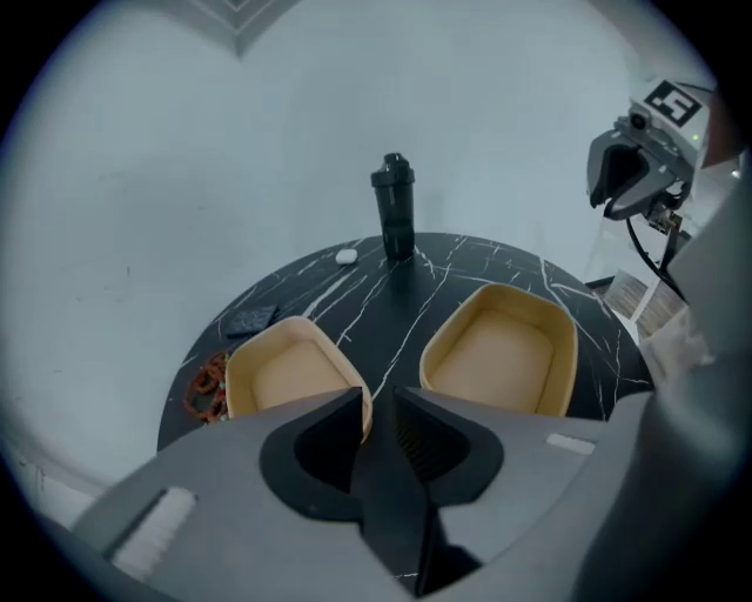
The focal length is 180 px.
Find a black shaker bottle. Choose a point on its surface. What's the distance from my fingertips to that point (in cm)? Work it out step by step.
Where the fingertips would meet: at (387, 382), depth ≈ 11.0 cm
Black shaker bottle: at (395, 206), depth ≈ 32.8 cm
Forward = object depth - fingertip depth = 32.8 - 11.0 = 21.8 cm
Right of the fingertips ≈ 3.2 cm
Down from the fingertips ≈ -24.3 cm
Straight-line distance = √(forward² + right² + down²) = √(21.8² + 3.2² + (-24.3)²) = 32.8 cm
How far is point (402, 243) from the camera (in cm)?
37.6
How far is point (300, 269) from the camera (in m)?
0.435
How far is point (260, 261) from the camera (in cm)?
50.3
